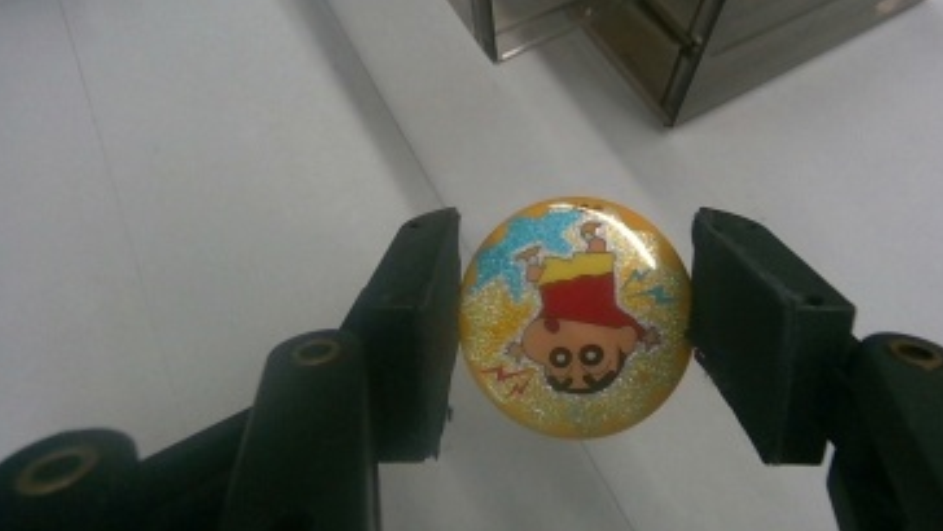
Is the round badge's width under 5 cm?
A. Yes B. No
A.
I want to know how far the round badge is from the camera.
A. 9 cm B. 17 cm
A.
